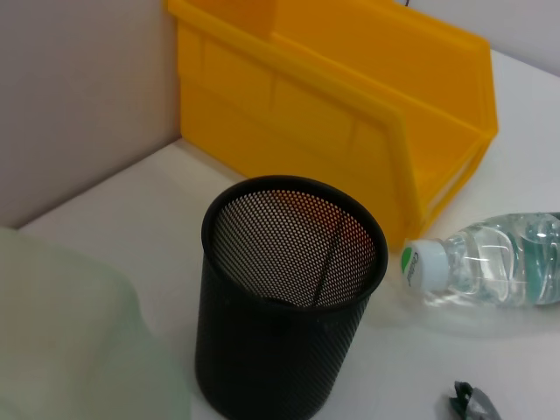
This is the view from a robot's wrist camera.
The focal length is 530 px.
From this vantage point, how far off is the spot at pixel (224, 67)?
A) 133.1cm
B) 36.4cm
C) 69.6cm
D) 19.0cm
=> B
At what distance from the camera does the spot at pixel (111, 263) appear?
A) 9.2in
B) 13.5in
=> B
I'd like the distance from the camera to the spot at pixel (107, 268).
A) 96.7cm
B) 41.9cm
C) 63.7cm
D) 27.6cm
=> D
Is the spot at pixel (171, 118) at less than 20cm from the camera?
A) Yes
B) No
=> B
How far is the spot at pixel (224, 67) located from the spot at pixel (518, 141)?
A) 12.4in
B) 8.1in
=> A
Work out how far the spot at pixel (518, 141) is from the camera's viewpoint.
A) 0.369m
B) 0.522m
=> B
